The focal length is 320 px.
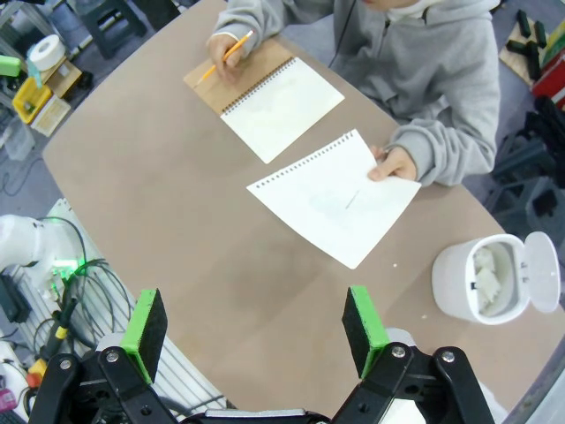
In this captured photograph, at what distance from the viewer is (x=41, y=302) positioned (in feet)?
2.316

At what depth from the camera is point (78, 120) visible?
635mm

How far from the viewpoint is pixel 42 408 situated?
6.2cm

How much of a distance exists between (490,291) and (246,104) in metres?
0.577

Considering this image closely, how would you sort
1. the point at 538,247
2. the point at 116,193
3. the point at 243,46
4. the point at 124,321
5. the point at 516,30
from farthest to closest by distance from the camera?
1. the point at 516,30
2. the point at 124,321
3. the point at 116,193
4. the point at 243,46
5. the point at 538,247

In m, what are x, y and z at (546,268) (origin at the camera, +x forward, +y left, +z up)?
(0.326, -0.360, -0.067)

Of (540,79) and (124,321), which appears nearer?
(124,321)

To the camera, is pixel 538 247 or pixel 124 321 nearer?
pixel 538 247

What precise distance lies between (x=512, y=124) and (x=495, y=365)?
1625 mm

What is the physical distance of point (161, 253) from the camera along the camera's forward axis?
1.867 ft

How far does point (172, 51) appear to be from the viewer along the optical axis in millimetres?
649

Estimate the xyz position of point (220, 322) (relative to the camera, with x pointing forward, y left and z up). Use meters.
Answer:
(0.541, 0.109, -0.183)

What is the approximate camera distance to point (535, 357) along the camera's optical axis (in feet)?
1.584

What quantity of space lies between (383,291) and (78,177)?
669 millimetres

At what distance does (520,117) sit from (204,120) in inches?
74.43

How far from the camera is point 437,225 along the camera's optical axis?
54.6 centimetres

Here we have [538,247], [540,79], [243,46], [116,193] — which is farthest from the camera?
[540,79]

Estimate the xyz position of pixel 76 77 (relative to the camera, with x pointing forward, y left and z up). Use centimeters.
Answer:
(154.8, 126.3, 87.2)

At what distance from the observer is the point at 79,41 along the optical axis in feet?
5.746

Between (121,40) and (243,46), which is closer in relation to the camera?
(243,46)

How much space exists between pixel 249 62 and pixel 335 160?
1.192 ft

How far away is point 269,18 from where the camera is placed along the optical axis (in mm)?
603

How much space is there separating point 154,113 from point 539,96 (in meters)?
1.532
